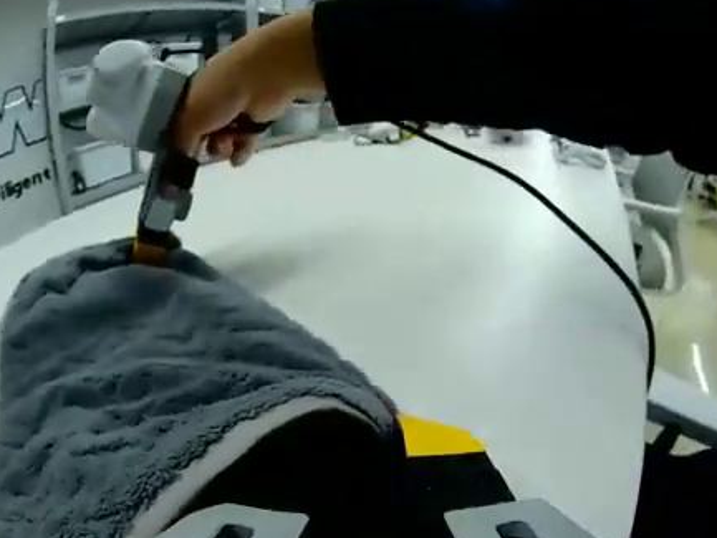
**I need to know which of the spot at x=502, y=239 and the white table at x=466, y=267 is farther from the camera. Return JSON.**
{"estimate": "spot at x=502, y=239"}

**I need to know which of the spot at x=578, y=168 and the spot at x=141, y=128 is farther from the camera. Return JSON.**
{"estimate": "spot at x=578, y=168"}

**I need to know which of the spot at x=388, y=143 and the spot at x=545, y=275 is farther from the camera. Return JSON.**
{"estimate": "spot at x=388, y=143"}

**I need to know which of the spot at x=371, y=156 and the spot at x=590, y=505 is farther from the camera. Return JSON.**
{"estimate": "spot at x=371, y=156"}

